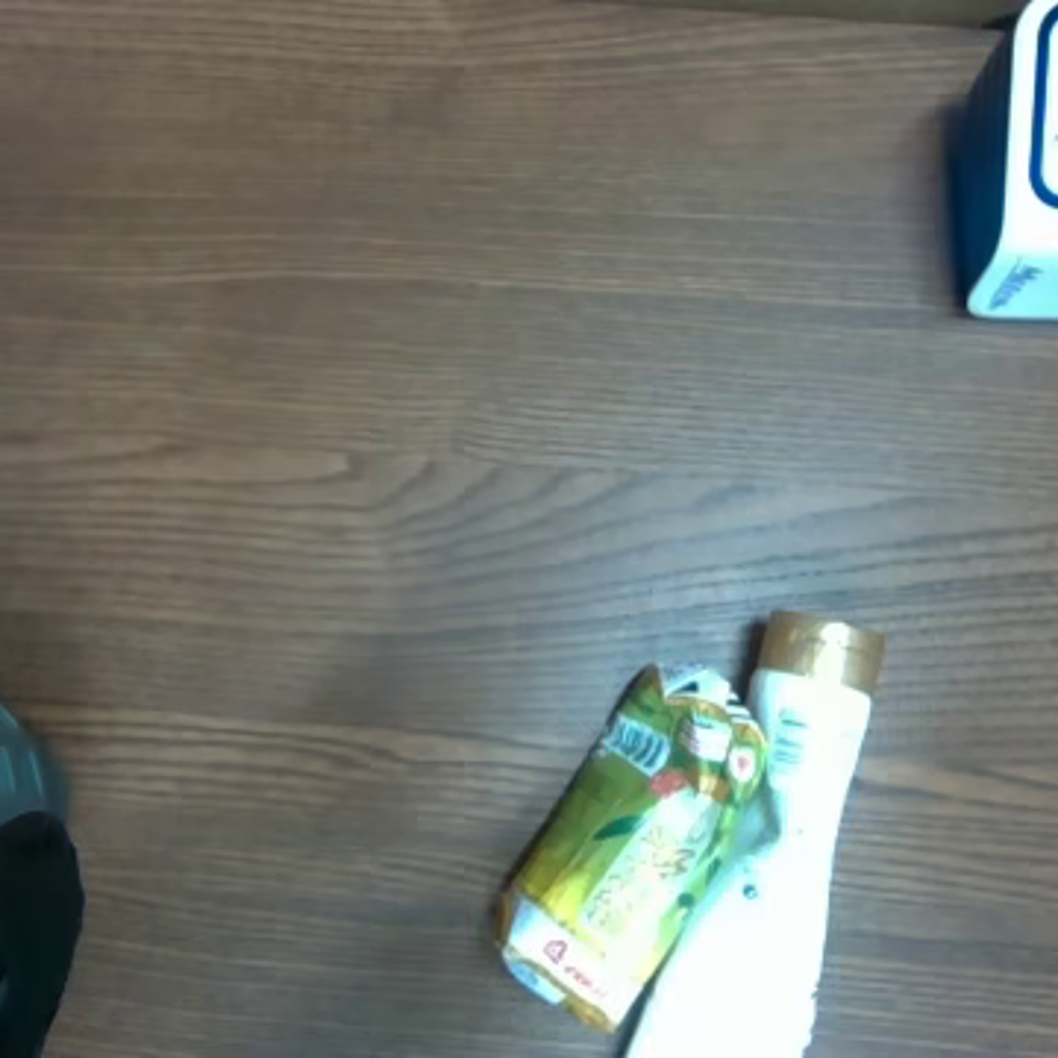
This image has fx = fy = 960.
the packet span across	65 millimetres
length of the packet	137 millimetres
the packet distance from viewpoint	360 millimetres
